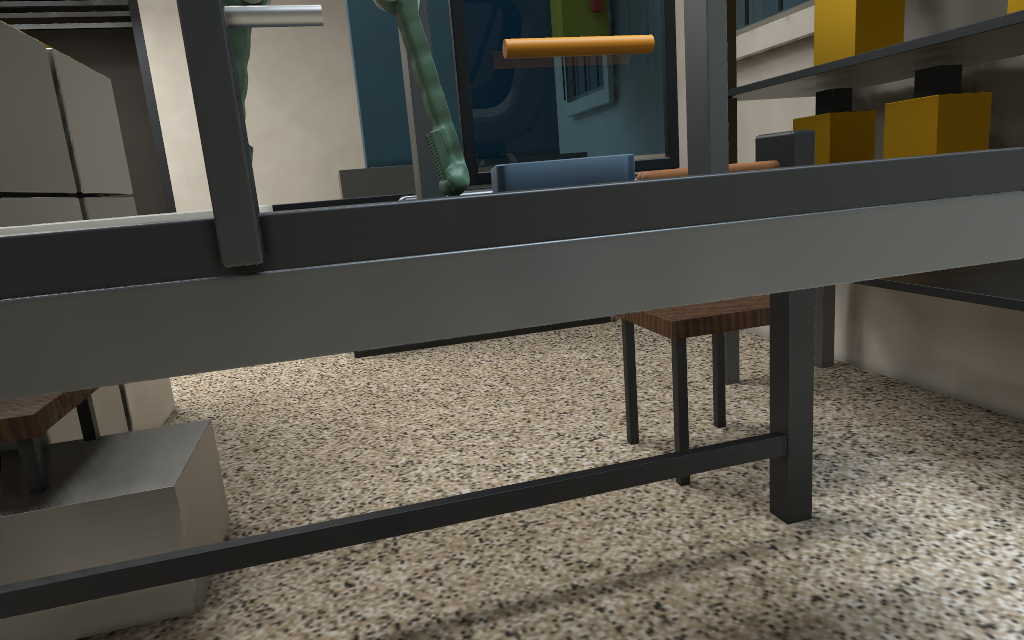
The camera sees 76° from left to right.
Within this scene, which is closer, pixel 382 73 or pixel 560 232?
pixel 560 232

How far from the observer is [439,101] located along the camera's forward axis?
391 mm

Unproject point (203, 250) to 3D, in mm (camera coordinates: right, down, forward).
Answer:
(-158, -36, 334)

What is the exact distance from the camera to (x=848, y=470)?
1832 mm

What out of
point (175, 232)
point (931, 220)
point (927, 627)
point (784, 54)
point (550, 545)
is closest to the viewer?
point (175, 232)

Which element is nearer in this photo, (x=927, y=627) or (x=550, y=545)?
(x=927, y=627)

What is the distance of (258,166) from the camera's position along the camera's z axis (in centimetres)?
590.2

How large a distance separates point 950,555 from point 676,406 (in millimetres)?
678

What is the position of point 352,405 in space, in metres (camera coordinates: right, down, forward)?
(-0.673, 0.361, 2.757)

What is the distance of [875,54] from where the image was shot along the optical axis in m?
1.705

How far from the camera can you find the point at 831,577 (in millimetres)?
1374

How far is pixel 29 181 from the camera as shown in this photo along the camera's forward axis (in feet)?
5.909

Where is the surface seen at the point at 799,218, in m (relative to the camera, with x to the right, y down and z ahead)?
(0.186, -0.066, 0.423)

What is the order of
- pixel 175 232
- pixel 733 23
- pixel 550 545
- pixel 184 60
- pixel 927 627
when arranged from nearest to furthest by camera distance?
pixel 175 232 < pixel 927 627 < pixel 550 545 < pixel 733 23 < pixel 184 60

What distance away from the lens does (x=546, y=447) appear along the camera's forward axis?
216.0 cm

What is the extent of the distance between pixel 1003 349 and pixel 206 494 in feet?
7.883

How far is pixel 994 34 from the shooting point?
1465 millimetres

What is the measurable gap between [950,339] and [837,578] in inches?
52.07

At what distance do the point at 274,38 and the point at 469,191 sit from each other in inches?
218.78

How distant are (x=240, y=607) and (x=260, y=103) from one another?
209.77 inches

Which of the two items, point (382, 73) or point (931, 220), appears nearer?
point (931, 220)

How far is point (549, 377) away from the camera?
2918mm

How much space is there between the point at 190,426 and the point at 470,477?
0.794 m
